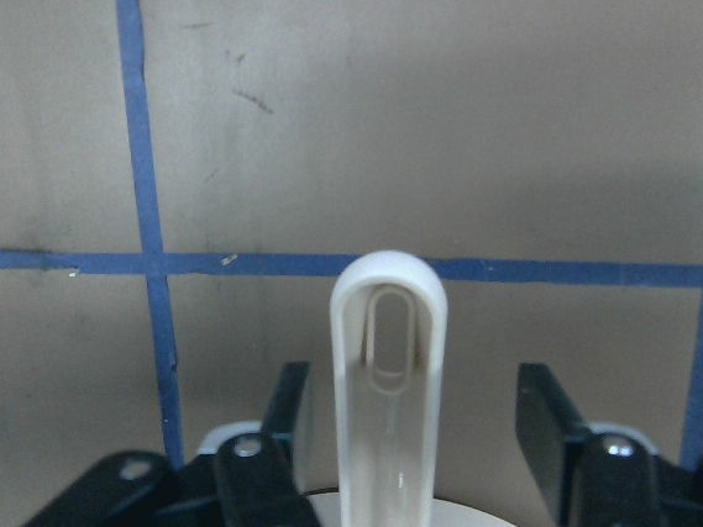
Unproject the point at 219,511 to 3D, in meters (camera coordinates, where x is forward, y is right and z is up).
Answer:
(0.102, -0.023, -0.044)

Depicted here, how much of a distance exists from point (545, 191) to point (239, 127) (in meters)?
0.127

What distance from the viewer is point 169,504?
3.94 inches

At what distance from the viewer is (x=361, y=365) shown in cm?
21.2

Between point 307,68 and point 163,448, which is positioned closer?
point 307,68

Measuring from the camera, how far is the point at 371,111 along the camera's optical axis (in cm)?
22.7

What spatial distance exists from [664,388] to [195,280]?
203mm

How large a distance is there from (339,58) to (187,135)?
0.234 feet

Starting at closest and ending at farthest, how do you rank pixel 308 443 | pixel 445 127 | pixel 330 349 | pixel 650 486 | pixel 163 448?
1. pixel 650 486
2. pixel 308 443
3. pixel 445 127
4. pixel 330 349
5. pixel 163 448

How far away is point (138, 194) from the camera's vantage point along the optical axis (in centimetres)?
25.0

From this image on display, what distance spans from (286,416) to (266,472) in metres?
0.024

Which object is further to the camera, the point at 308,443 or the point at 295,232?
the point at 295,232

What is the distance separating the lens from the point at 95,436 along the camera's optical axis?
27.9cm

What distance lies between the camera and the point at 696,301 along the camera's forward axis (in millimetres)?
223

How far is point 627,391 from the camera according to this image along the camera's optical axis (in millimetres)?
234

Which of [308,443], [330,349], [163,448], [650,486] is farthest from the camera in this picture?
[163,448]

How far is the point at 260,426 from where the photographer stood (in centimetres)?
11.7

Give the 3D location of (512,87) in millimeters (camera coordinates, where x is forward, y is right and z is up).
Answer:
(217, 62, 68)

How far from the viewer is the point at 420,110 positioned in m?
0.224

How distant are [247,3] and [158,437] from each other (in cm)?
19.8

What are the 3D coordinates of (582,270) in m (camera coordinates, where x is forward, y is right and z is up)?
(0.227, 0.093, -0.003)

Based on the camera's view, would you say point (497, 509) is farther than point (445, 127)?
Yes

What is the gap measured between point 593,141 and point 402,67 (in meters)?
0.079
